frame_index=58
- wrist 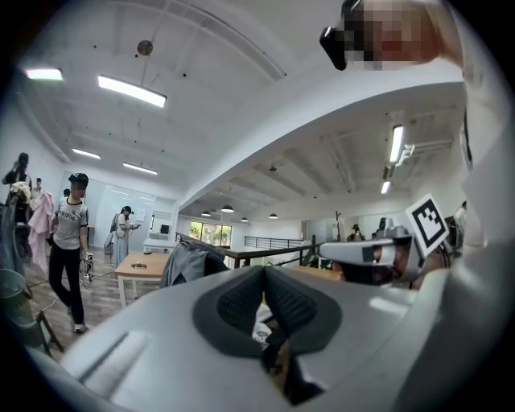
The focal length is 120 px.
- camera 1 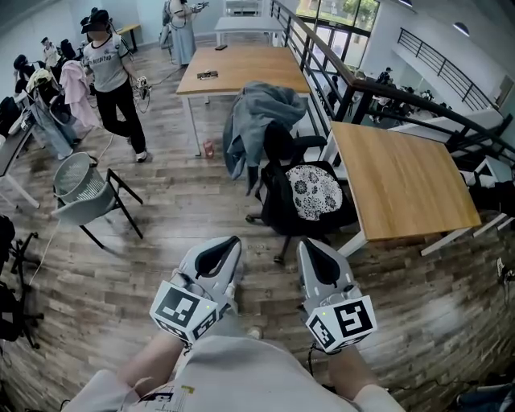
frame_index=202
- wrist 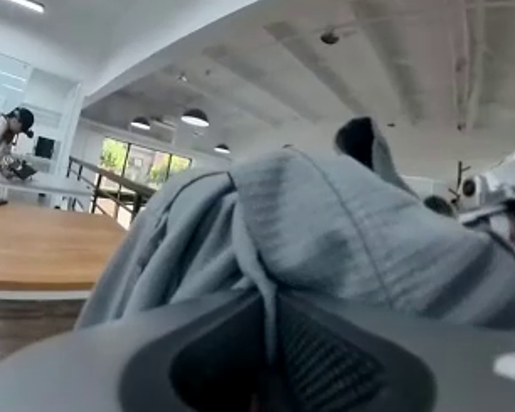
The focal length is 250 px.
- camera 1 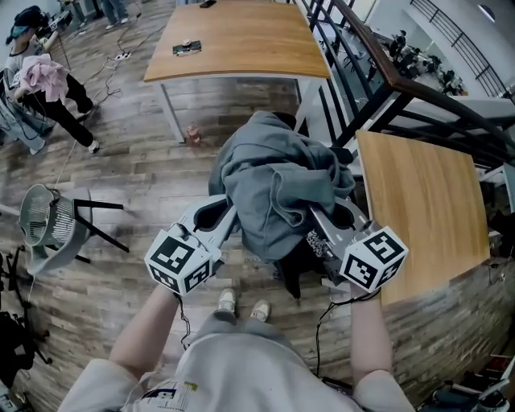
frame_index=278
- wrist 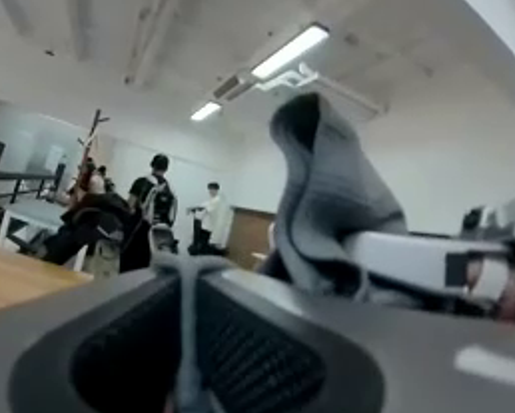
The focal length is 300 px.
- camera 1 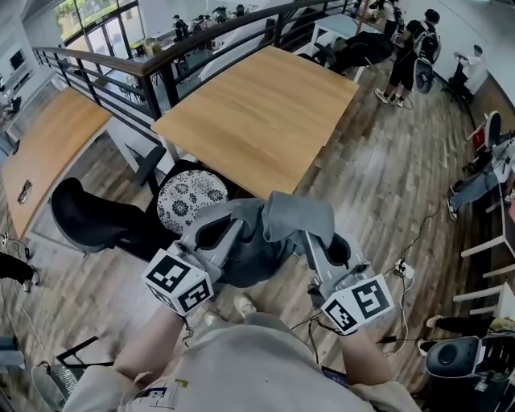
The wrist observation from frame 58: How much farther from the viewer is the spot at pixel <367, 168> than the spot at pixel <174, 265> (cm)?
294
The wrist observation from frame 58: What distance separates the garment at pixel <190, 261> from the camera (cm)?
39
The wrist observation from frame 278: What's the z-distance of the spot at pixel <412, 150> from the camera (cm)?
327
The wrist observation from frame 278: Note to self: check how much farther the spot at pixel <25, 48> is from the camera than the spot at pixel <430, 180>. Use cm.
125
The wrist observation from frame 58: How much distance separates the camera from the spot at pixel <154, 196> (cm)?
411
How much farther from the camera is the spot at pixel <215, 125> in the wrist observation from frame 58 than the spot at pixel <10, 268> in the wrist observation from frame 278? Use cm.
149
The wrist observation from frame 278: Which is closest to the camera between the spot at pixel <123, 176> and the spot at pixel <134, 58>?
spot at pixel <134, 58>
